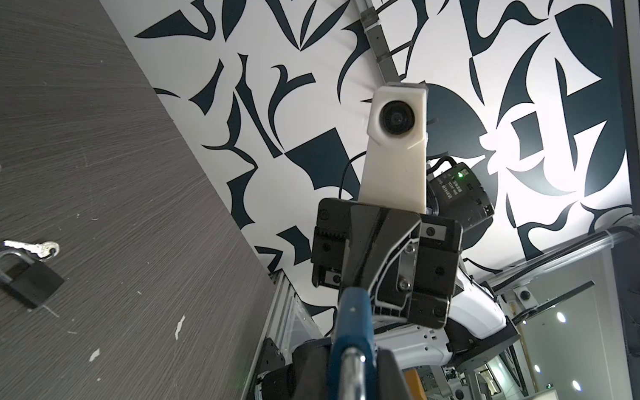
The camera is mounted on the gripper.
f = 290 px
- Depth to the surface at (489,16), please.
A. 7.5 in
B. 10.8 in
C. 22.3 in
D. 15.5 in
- C. 22.3 in
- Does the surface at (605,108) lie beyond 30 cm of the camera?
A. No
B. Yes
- B. Yes
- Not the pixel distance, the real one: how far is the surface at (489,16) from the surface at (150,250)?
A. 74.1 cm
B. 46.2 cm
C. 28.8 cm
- A. 74.1 cm
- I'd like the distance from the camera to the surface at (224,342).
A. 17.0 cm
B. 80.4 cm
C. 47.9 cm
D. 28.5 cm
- C. 47.9 cm
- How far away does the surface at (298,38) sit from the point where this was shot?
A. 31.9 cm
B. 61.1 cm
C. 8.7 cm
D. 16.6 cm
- B. 61.1 cm
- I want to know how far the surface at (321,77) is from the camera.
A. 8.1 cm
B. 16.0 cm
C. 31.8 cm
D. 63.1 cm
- D. 63.1 cm
